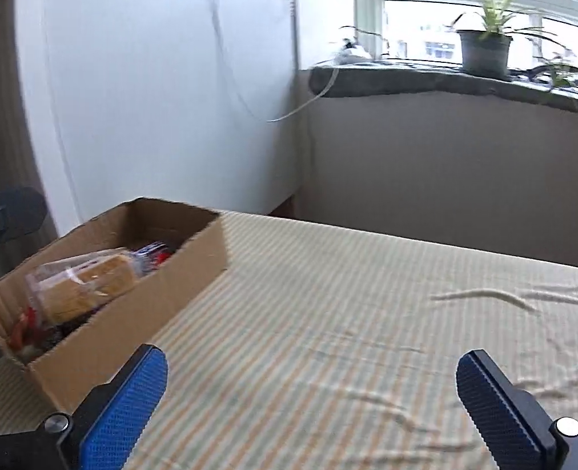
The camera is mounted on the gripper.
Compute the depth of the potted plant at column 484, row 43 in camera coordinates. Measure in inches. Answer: The depth is 24.5 in.
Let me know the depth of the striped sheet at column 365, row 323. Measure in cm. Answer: I'd say 29.7 cm.
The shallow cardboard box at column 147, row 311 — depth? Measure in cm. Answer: The shallow cardboard box at column 147, row 311 sits about 28.3 cm away.
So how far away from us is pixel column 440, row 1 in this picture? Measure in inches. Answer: Around 44.1 in.
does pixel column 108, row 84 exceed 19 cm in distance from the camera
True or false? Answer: true
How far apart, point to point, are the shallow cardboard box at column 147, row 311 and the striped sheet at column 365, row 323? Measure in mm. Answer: The distance is about 191 mm.
